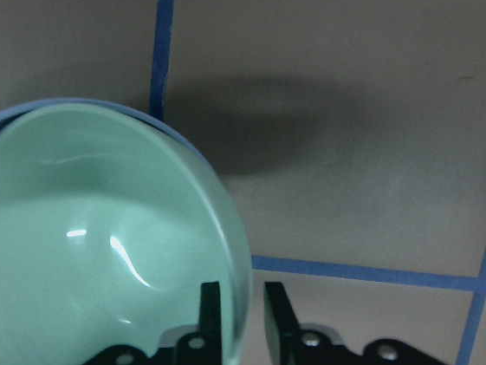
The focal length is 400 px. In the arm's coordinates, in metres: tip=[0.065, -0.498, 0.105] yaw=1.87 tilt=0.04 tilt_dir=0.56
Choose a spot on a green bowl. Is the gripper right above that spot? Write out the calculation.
Green bowl: pixel (95, 248)
Spot straight below the gripper: (240, 298)
Error right in the picture ≈ -0.082 m
Error up in the picture ≈ -0.005 m (measured in the arm's xy plane; from this camera angle, the point appears above the landing spot)
Picture right, in the arm's axes = (cos(yaw), sin(yaw)) = (cos(1.87), sin(1.87)) = (-0.295, 0.956)
Picture up, in the arm's axes = (-sin(yaw), cos(yaw)) = (-0.956, -0.295)
Move = error right * picture right + error up * picture up = -0.082 * (-0.295, 0.956) + (-0.005) * (-0.956, -0.295) = (0.029, -0.077) m
New position = tip + move = (0.065, -0.498) + (0.029, -0.077) = (0.094, -0.575) m
Length of the move = sqrt(0.029^2 + (-0.077)^2) = 0.082 m
Lined up (within 0.02 m)? 0.082 >= 0.02, so no
